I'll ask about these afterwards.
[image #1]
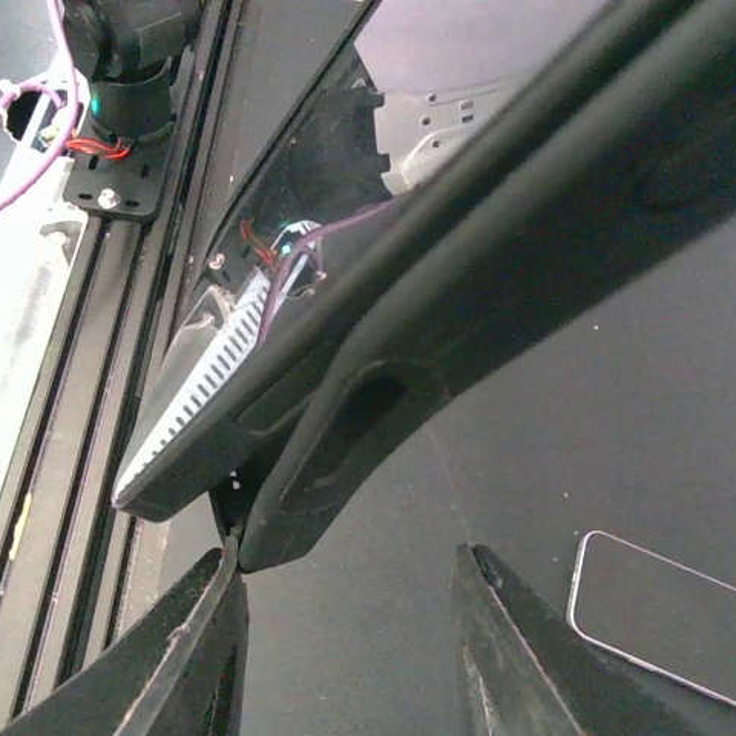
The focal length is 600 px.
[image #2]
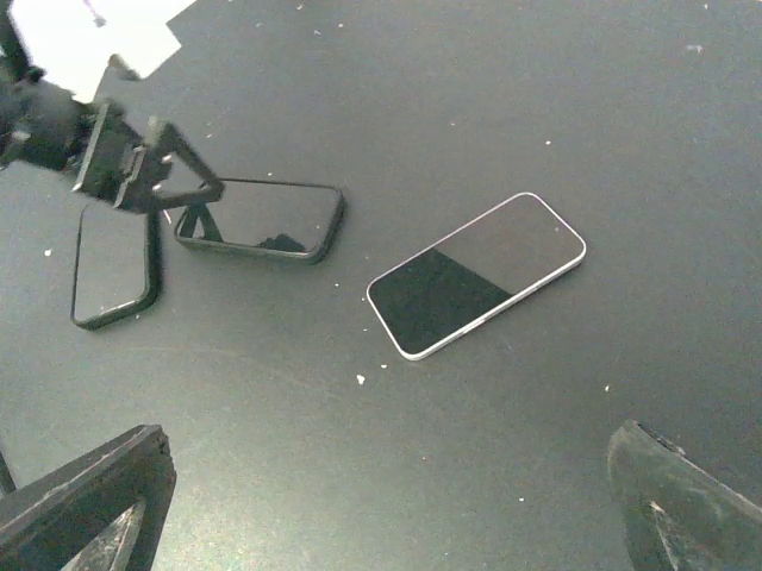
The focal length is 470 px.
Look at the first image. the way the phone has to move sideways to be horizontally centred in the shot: left.
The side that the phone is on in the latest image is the right.
